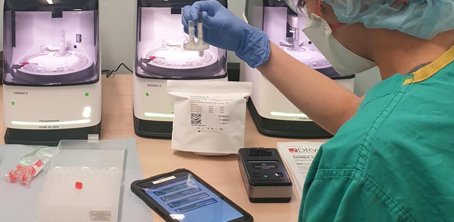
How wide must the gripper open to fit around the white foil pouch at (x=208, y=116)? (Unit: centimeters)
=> Close to 16.9 centimeters.
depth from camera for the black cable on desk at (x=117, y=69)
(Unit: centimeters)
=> The depth is 229.3 centimeters.
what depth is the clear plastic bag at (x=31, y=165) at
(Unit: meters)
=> I'd estimate 1.663 meters.
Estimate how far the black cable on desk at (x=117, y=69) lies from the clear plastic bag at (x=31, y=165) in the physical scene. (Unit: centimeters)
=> 68.2 centimeters
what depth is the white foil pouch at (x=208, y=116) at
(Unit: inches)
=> 69.2 inches, roughly.
